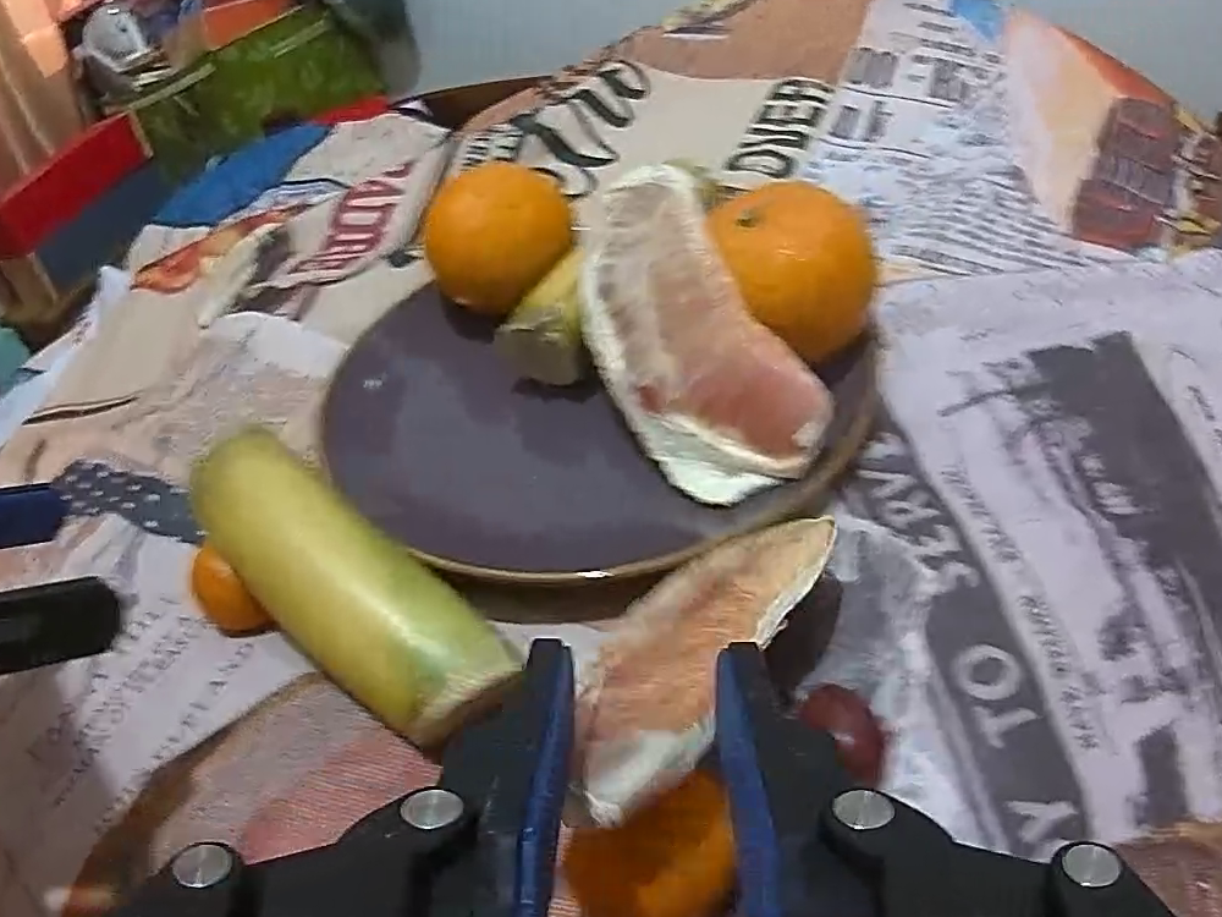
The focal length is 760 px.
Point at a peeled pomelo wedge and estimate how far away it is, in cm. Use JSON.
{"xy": [716, 399], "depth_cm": 21.4}
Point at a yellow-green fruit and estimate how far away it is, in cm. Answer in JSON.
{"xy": [350, 598], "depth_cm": 16.8}
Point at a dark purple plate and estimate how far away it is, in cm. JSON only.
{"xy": [499, 476], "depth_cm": 24.1}
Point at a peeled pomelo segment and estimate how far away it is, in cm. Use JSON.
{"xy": [648, 680], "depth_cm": 13.8}
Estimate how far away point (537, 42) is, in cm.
143.6
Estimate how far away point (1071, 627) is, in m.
0.170
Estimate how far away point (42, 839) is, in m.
0.155
